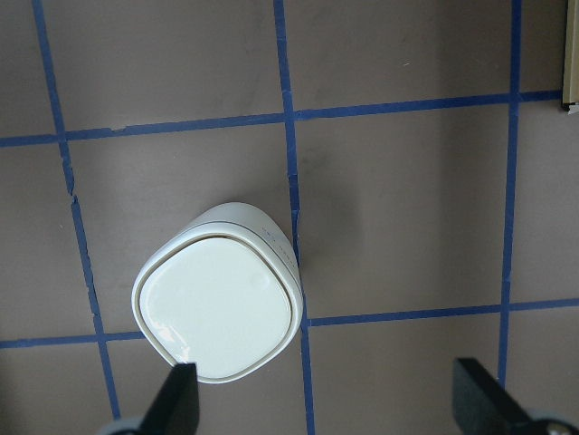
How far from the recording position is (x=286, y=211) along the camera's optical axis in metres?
0.468

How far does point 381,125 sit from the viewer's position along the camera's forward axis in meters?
0.446

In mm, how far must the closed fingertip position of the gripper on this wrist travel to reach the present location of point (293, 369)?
374

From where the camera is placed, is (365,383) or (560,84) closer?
(560,84)

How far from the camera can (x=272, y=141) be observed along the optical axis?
45.0cm

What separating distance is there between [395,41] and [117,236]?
0.367 meters

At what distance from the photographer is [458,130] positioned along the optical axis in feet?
1.466

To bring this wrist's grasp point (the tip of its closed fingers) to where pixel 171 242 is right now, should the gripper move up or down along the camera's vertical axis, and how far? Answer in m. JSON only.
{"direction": "up", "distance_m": 0.039}

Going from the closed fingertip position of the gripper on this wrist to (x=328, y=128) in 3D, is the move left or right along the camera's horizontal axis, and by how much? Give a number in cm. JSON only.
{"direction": "right", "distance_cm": 2.8}

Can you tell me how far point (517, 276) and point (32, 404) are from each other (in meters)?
0.612

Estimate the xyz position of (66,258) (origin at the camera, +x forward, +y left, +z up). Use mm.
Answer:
(481, 257, -46)

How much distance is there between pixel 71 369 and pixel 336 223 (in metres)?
0.369

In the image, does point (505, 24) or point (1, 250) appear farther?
point (1, 250)

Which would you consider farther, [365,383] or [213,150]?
[365,383]

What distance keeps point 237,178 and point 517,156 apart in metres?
0.304

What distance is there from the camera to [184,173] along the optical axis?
0.458 m

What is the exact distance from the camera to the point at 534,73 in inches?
17.05

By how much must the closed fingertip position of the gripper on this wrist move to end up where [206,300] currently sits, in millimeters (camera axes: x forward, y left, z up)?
(184, 81, -9)

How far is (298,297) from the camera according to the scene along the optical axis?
0.349m

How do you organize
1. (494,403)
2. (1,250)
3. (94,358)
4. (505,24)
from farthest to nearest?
(94,358) → (1,250) → (505,24) → (494,403)

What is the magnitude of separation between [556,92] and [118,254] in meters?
0.508

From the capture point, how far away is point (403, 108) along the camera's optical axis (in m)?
0.441

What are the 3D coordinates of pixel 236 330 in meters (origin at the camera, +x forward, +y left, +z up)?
(0.351, 0.045, -0.093)

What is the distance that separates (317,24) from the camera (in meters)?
0.423

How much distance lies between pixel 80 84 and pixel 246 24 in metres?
0.183

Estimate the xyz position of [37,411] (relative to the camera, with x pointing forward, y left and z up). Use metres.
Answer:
(0.528, 0.320, -0.244)

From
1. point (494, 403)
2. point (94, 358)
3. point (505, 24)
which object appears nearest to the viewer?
point (494, 403)
